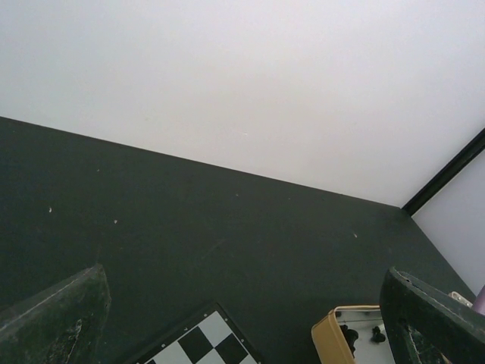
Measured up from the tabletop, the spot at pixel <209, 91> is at 15 cm.
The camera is 36 cm above the tabletop.
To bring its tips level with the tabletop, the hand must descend 28 cm.
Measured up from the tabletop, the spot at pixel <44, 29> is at 16 cm.
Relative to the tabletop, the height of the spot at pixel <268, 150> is 6 cm.
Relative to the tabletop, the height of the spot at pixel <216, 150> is 3 cm.
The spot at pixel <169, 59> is 18 cm above the tabletop.
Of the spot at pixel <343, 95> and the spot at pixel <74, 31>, the spot at pixel <343, 95> is higher.
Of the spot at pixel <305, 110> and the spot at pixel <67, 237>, the spot at pixel <67, 237> is lower.
